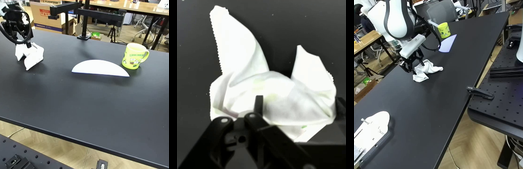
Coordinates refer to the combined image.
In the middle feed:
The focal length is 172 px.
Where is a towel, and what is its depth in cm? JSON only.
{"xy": [272, 87], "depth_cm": 16.1}
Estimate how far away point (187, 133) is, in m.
0.263
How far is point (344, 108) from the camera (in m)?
0.141
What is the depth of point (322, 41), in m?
0.195
